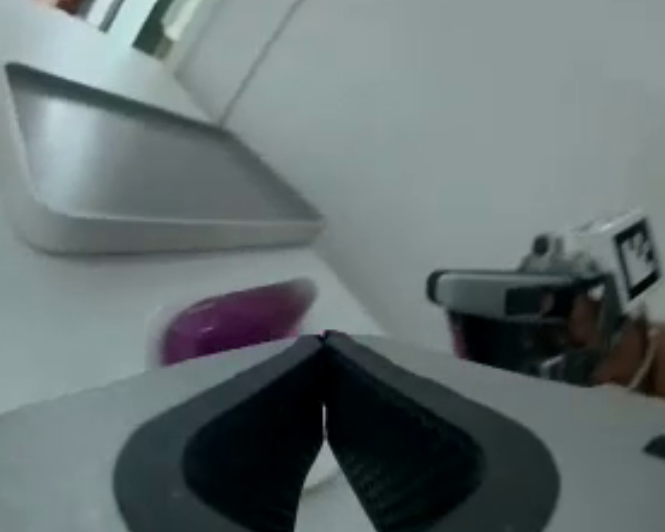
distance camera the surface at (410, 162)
About 597 millimeters.

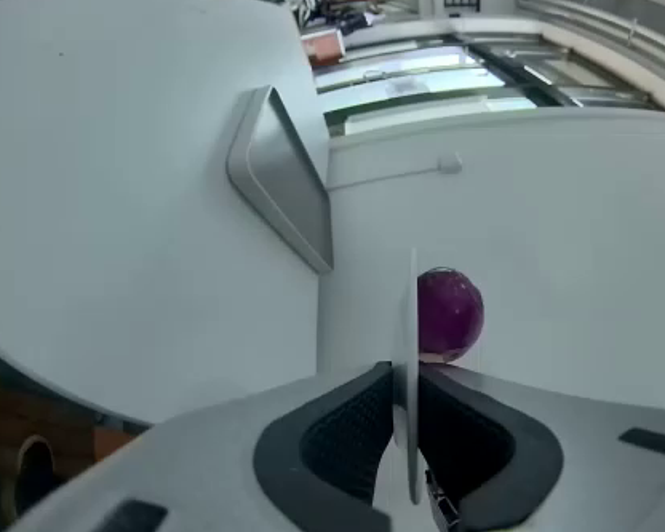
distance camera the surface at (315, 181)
About 657 millimeters.

